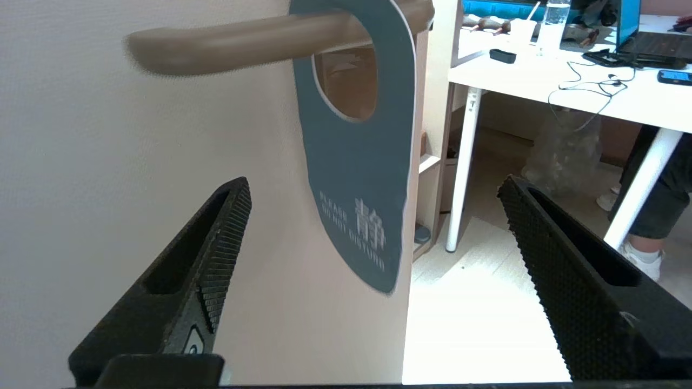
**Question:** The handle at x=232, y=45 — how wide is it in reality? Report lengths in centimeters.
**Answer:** 1.7 centimeters.

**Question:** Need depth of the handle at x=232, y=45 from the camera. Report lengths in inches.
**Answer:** 5.1 inches.

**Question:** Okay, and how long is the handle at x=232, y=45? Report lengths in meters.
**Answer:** 0.091 meters.

